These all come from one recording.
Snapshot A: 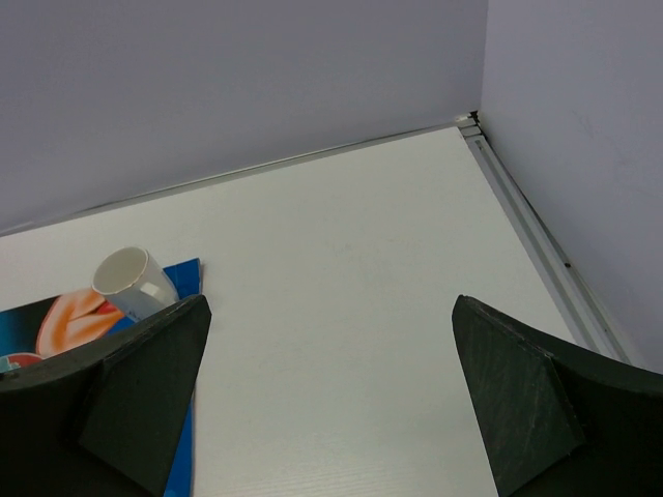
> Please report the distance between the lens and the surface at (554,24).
The distance from the camera to the surface at (554,24) comes out to 48.4 centimetres.
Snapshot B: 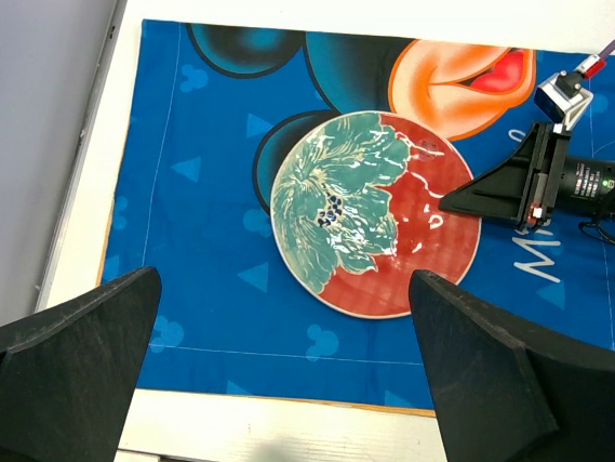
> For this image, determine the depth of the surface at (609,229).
The range from the camera to the surface at (609,229) is 46.0 centimetres.
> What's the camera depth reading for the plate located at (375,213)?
In this image, the depth of the plate located at (375,213) is roughly 45.0 centimetres.
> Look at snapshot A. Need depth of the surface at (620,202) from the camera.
The surface at (620,202) sits 43.8 centimetres from the camera.
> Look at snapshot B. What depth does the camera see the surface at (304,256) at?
From the lens, the surface at (304,256) is about 42.8 centimetres away.
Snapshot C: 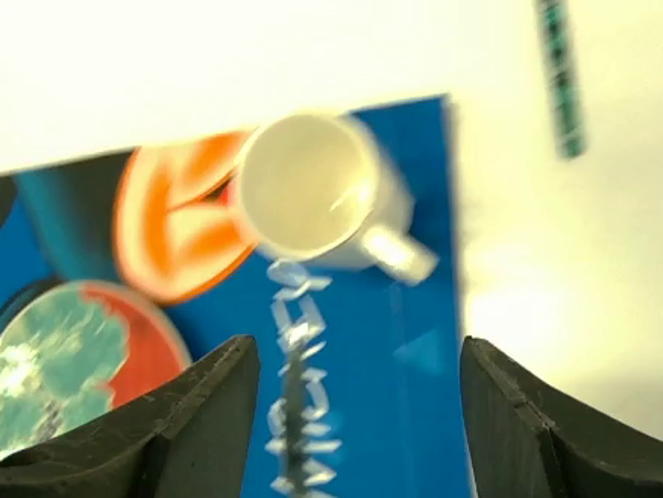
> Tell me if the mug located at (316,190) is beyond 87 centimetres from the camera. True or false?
false
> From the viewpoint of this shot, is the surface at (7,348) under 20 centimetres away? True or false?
false
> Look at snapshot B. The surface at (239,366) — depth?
From where the picture was taken, the surface at (239,366) is about 42.0 centimetres away.
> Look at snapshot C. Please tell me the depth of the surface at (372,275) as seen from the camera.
From where the picture was taken, the surface at (372,275) is about 41.3 centimetres away.
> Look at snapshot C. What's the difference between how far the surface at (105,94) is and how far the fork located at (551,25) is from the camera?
The depth of the surface at (105,94) exceeds that of the fork located at (551,25) by 13.1 centimetres.
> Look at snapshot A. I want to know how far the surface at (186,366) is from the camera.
Relative to the camera, the surface at (186,366) sits at a depth of 12.8 centimetres.
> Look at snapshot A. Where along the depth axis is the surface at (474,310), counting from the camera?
The z-distance from the camera to the surface at (474,310) is 12.5 centimetres.
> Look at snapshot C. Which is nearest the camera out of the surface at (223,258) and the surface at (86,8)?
Comparing the surface at (223,258) and the surface at (86,8), the smaller distance from the camera belongs to the surface at (223,258).
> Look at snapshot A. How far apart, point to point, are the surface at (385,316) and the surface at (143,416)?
Between the surface at (385,316) and the surface at (143,416), the distance is 46.1 centimetres.
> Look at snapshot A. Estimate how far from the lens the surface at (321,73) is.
The surface at (321,73) has a depth from the camera of 70.3 centimetres.
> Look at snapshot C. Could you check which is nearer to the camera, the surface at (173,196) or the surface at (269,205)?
Between the surface at (173,196) and the surface at (269,205), the one more in the foreground is the surface at (269,205).
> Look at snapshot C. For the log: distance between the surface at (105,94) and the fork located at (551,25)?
As the crow flies, the surface at (105,94) to the fork located at (551,25) is 36.6 centimetres.
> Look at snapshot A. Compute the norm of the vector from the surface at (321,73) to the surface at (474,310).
The estimated distance from the surface at (474,310) to the surface at (321,73) is 66.3 centimetres.
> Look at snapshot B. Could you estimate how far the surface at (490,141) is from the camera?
The surface at (490,141) has a depth from the camera of 48.0 centimetres.
